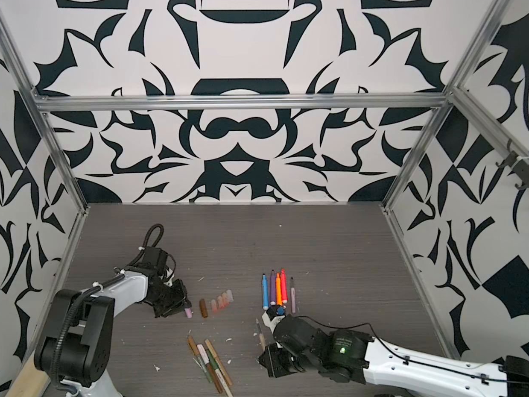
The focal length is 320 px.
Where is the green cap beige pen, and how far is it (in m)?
(220, 375), 0.830 m
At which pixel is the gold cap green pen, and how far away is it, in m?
(192, 345), 0.884 m
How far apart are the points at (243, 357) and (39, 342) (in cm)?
53.1
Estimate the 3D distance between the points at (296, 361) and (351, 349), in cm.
13.1
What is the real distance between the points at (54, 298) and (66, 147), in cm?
75.0
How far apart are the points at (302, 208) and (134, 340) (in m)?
0.763
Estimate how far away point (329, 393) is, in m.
0.810
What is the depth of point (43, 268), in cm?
101.8
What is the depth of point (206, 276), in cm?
102.6
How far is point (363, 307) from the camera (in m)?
0.990
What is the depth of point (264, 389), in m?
0.816
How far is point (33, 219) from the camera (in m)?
0.986
